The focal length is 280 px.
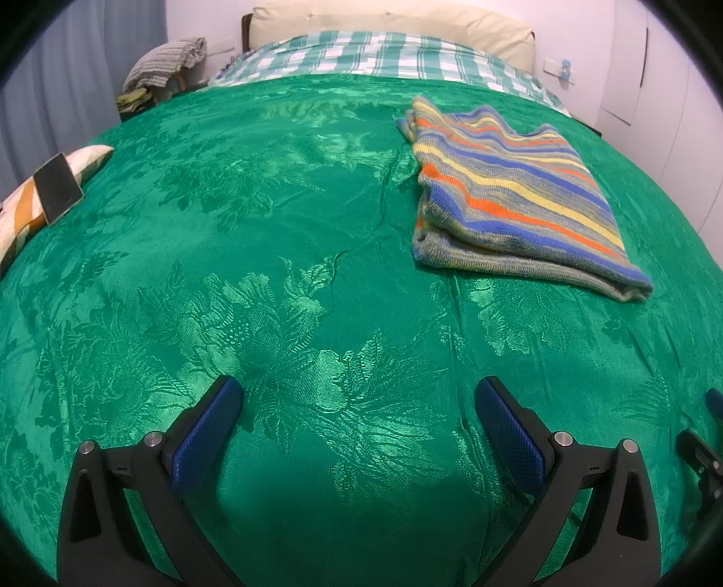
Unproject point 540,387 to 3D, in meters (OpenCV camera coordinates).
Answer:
(0.072, 0.035, 0.089)

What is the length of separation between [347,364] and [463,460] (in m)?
0.053

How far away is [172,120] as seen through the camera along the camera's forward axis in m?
0.372

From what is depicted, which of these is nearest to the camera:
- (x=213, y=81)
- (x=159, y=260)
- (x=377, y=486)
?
(x=377, y=486)

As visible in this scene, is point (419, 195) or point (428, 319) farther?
point (419, 195)

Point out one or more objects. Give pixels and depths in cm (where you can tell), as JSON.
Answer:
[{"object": "dark phone-like slab", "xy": [59, 187]}, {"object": "checked sheet", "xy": [371, 59]}, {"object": "patterned cushion", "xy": [27, 203]}, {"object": "green bedspread", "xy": [294, 252], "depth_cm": 13.1}, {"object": "striped knit garment", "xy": [510, 190], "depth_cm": 14.7}]

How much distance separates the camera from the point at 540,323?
10.8 cm

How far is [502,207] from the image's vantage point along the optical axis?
0.458 ft

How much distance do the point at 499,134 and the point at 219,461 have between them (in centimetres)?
32.8

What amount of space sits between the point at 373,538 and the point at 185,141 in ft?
1.308

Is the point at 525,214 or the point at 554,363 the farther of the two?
the point at 525,214

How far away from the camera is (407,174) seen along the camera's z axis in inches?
7.26

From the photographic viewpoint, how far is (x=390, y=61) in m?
0.829

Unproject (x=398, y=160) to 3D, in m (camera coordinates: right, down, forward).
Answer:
(0.032, -0.110, 0.200)

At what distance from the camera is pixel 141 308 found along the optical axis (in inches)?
4.22

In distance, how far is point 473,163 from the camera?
16.1 centimetres

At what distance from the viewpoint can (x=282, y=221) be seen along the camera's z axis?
146 millimetres

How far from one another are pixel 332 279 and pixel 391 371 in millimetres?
48
